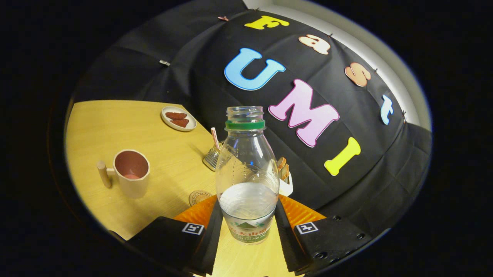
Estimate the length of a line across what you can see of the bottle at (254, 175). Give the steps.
Real size ≈ 5.1 cm
Edges: (215, 175), (278, 175)
Size in pixels = 278 - 215 = 63 px
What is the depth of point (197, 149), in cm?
52.0
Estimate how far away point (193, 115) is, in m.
0.787
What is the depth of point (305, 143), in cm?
66.3
